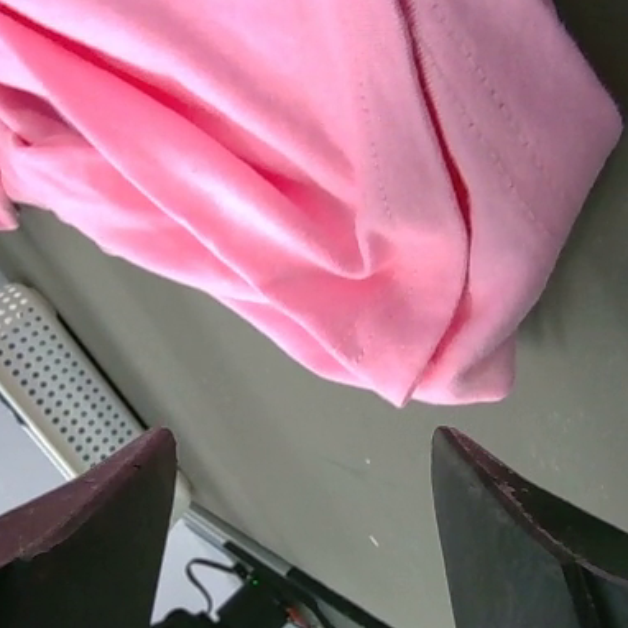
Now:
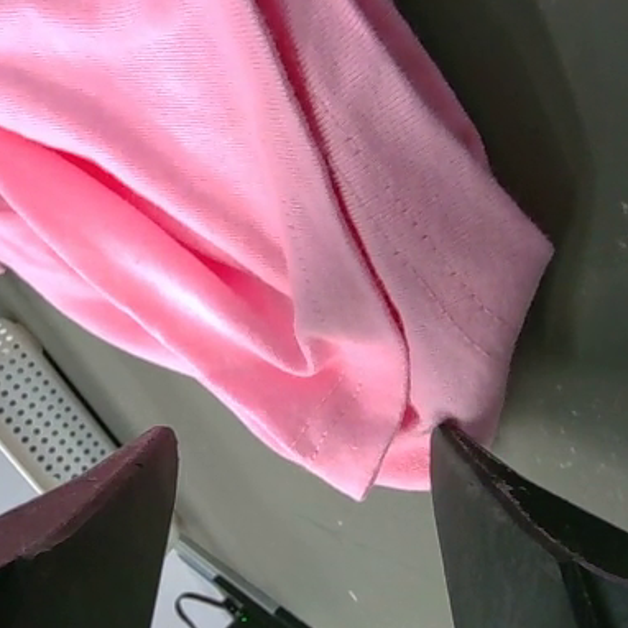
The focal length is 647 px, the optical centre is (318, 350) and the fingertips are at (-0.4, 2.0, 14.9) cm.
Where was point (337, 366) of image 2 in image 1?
[390, 271]
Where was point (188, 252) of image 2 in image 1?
[244, 163]
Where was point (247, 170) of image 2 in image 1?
[312, 67]
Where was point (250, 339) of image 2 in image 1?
[306, 244]
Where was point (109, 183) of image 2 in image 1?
[164, 97]
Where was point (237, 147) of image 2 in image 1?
[304, 43]
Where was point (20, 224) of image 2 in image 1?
[63, 154]
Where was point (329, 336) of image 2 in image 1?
[390, 229]
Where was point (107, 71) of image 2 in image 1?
out of view
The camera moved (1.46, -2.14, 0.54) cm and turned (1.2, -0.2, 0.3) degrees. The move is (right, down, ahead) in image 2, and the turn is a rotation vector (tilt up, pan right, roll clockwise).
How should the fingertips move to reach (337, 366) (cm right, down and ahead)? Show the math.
Match in image 1: (390, 271)
Lens distortion: small
Without the rotation = (390, 271) rotated by (-1.2, 0.2, -0.3) degrees = (392, 284)
Shift in y = 284 − 366 = -82 px
Pixels from centre = 284 − 350 = -66 px
Depth = (focal length × move down − pixels from centre × move ahead) / shift = (647 × (-2.14) − (-66) × 0.54) / (-82) = (-1384.58 − (-35.64)) / (-82) = -1348.94 / (-82) = 16.5 cm
Right of the camera = (x − centre x) × depth / focal length = (337 − 318) × 16.5 / 647 = 0.5 cm
Down from the camera = (y − centre y) × depth / focal length = (366 − 350) × 16.5 / 647 = 0.4 cm
Offset = (right, down, depth) − fingertips = (0.5, 0.4, 16.5) − (-0.4, 2.0, 14.9) = (0.9, -1.6, 1.6) cm
Would closing now pinch that exact spot? no
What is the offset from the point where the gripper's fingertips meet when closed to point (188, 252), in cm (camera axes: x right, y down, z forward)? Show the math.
Match in image 1: (244, 163)
Lens distortion: small
Without the rotation = (244, 163) rotated by (-1.2, 0.2, -0.3) degrees = (246, 178)
Shift in y = 178 − 252 = -74 px
Pixels from centre = 178 − 350 = -172 px
Depth = (focal length × move down − pixels from centre × move ahead) / shift = (647 × (-2.14) − (-172) × 0.54) / (-74) = (-1384.58 − (-92.88)) / (-74) = -1291.7 / (-74) = 17.5 cm
Right of the camera = (x − centre x) × depth / focal length = (188 − 318) × 17.5 / 647 = -3.5 cm
Down from the camera = (y − centre y) × depth / focal length = (252 − 350) × 17.5 / 647 = -2.7 cm
Offset = (right, down, depth) − fingertips = (-3.5, -2.7, 17.5) − (-0.4, 2.0, 14.9) = (-3.1, -4.7, 2.6) cm
Would closing now pinch that exact spot? no
